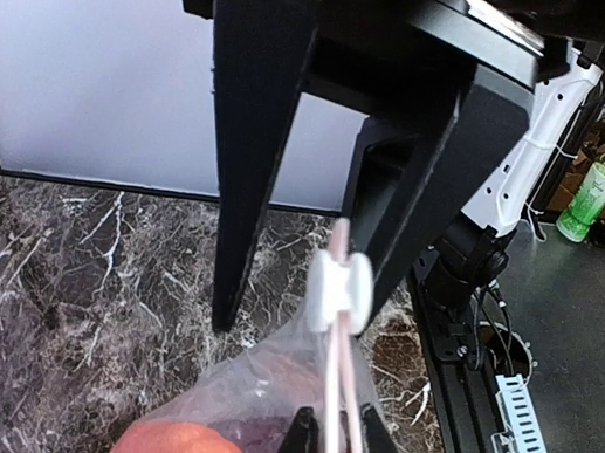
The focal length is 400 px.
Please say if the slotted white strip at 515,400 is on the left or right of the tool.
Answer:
Right
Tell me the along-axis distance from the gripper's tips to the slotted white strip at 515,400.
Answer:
8.2 in
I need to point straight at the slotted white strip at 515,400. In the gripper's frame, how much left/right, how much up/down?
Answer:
Right 8.4 in / down 10.8 in
